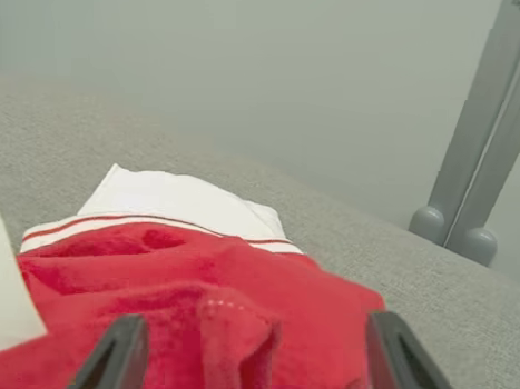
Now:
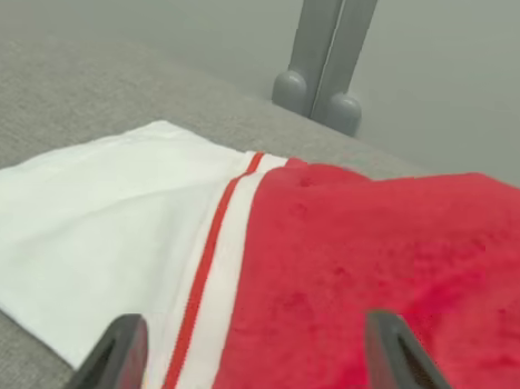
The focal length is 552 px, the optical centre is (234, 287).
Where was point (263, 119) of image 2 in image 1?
[449, 264]
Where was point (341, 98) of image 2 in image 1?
[477, 232]
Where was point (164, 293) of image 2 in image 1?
out of view
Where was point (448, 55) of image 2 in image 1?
out of view
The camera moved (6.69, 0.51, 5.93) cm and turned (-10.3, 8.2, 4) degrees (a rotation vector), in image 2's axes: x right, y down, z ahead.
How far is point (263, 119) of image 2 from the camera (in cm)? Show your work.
Match in image 1: (449, 264)
Lens distortion: small
With the camera's turn undone = (449, 264) rotated by (10.3, -8.2, -4) degrees = (361, 154)
Parallax in x = 361 - 263 = 98 px
Pixels from centre = 361 - 234 = 127 px
Depth = (focal length * move right - pixels from centre * move ahead) / parallax = (552 * 6.69 - 127 * 5.93) / 98 = (3692.88 - 753.11) / 98 = 2939.77 / 98 = 30.0 cm
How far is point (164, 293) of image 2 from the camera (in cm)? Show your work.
Match in image 1: out of view, so can't triangulate
Estimated depth ≈ 16.8 cm
